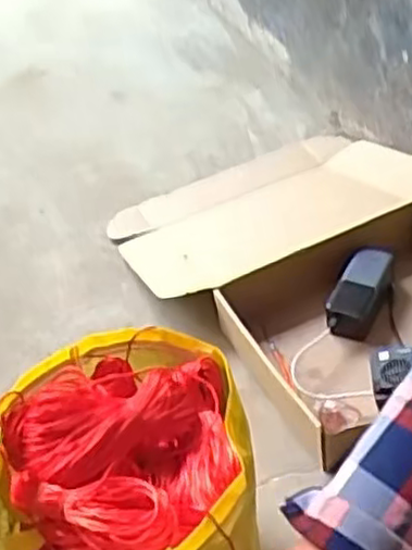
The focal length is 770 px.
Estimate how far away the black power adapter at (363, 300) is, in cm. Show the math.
Endpoints: (384, 249), (337, 336)
Actual size ≈ 12.9 cm
Size in pixels = √((384 - 337)² + (336 - 249)²) = 99 px
Distance from the camera = focal length × actual size / size in pixels = 770 × 12.9 / 99 = 100.3 cm
